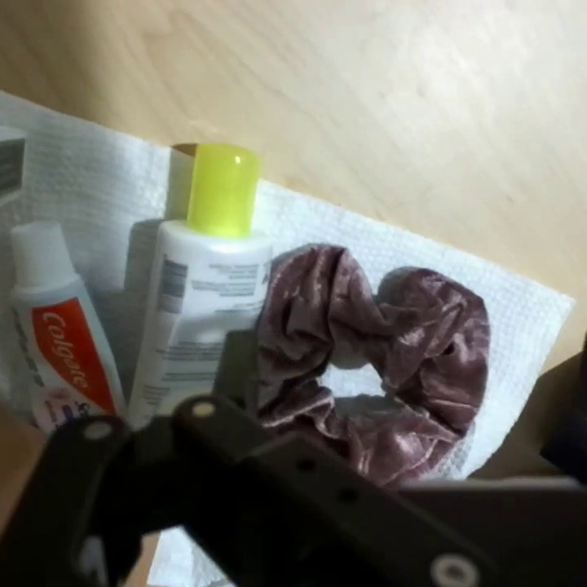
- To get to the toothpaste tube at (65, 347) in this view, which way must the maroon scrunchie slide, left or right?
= left
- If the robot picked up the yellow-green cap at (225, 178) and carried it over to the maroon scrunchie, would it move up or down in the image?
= down
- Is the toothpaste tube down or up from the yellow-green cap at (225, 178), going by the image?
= down
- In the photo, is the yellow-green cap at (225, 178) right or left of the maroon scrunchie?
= left
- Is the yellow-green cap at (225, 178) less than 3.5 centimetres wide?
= yes
